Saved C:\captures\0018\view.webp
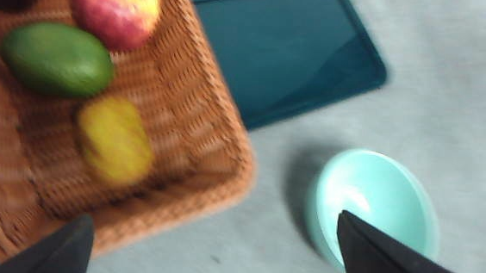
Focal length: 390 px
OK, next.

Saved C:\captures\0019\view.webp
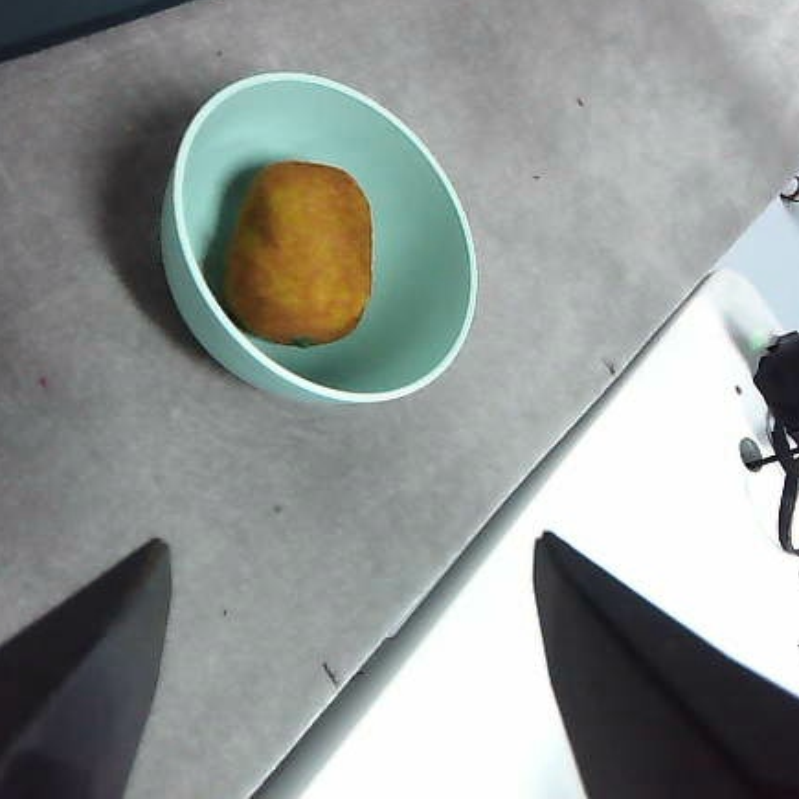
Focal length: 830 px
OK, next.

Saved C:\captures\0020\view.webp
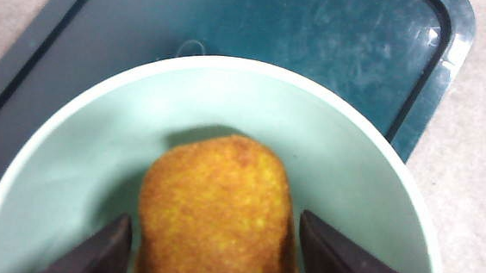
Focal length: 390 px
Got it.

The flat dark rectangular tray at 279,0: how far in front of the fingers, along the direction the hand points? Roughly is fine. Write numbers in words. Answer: Eighty-four millimetres
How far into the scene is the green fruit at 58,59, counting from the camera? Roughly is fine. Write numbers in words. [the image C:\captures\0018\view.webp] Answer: Two hundred ninety-four millimetres
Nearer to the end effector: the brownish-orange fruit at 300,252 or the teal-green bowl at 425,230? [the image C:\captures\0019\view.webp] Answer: The brownish-orange fruit
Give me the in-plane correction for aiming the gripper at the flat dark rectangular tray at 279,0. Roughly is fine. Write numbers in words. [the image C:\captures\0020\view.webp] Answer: Twenty-eight millimetres to the right, sixty-four millimetres up
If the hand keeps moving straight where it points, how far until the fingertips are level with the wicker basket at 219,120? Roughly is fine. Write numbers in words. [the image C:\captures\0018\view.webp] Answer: Two hundred four millimetres
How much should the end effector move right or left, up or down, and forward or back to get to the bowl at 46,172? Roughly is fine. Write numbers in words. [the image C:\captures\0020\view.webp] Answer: Fifty millimetres to the left, nineteen millimetres up, three millimetres back
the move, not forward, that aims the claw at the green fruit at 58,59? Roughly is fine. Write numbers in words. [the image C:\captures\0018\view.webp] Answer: One hundred twenty millimetres to the left, seventeen millimetres up
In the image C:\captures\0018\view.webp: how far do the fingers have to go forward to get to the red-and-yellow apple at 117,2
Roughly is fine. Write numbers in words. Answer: Two hundred twenty-one millimetres
